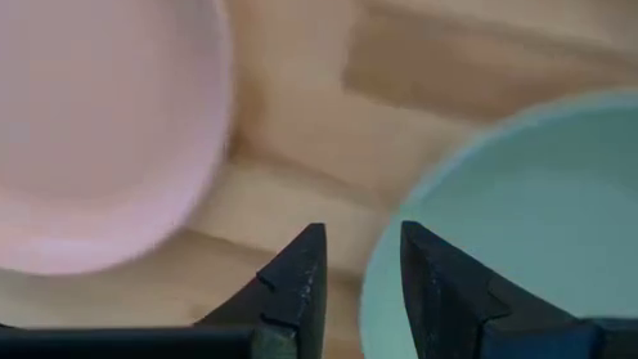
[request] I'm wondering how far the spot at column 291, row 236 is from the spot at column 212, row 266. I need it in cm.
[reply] 4.8 cm or so.
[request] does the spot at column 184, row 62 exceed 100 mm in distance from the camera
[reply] yes
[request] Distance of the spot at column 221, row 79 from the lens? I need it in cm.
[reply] Roughly 18.9 cm.
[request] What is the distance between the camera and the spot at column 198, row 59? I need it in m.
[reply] I'd estimate 0.188 m.
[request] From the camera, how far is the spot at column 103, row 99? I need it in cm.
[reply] The spot at column 103, row 99 sits about 19.8 cm away.
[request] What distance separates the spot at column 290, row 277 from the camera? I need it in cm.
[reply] About 7.4 cm.
